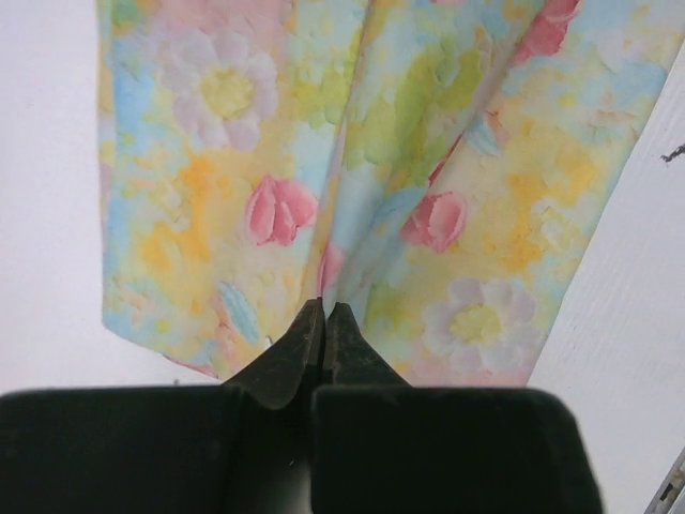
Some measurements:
In camera coordinates, the spot at pixel (134,85) has a depth of 186 mm.
From where the picture was taken, the spot at pixel (588,103) is about 171 mm away.
Looking through the camera, the spot at pixel (437,56) is about 145 mm away.
The range from the camera to the spot at pixel (448,28) is 143 mm.
The spot at pixel (649,396) appears at a camera distance of 208 mm.
The camera is separated from the spot at pixel (193,55) by 177 mm.
Seen from the camera, the spot at pixel (237,211) lies at a depth of 191 mm.
